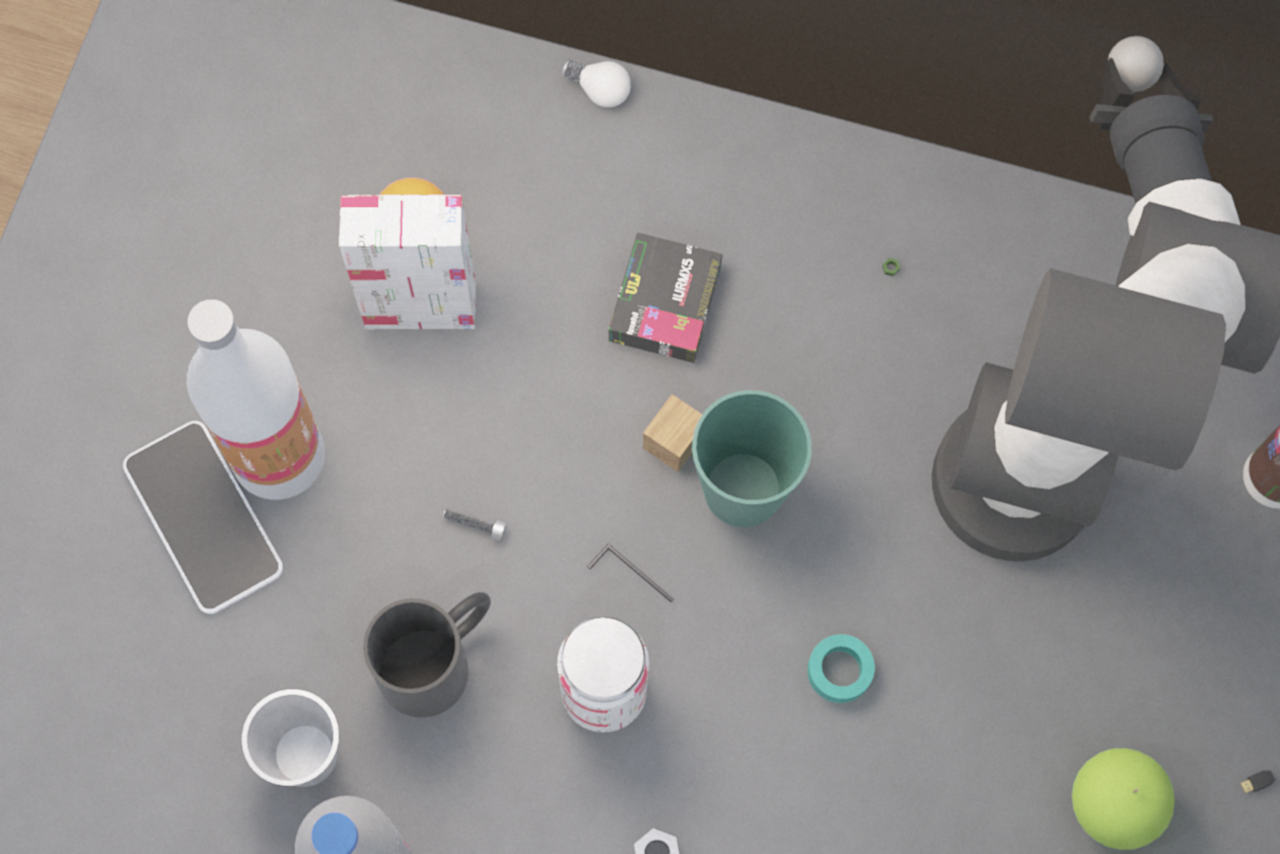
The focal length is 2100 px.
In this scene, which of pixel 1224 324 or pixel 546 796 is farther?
pixel 546 796

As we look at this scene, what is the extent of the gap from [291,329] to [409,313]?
0.107 m

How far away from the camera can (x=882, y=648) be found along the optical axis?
1.655 m

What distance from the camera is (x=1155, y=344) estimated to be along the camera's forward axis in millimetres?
1251

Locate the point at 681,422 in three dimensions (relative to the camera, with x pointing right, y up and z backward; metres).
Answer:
(0.033, 0.004, -1.668)

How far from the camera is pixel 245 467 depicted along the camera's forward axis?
1.608 m

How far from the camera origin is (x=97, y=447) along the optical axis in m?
1.699

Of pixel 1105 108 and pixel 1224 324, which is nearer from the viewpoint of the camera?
pixel 1224 324

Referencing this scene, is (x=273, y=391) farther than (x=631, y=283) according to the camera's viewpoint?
No

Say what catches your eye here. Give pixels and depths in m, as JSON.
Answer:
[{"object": "bottle", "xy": [252, 405], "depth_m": 1.497}, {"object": "box", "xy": [409, 261], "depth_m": 1.597}]

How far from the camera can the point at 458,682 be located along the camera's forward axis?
1.596m

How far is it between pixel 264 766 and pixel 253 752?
0.057 ft

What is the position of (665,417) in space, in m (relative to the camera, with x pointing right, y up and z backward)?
(0.020, 0.008, -1.669)

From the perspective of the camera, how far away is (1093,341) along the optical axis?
1.251 meters

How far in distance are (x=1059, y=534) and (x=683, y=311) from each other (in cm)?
35.0

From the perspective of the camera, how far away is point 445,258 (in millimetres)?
1592

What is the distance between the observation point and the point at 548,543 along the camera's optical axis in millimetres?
1678

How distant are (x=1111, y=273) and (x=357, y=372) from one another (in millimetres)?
634
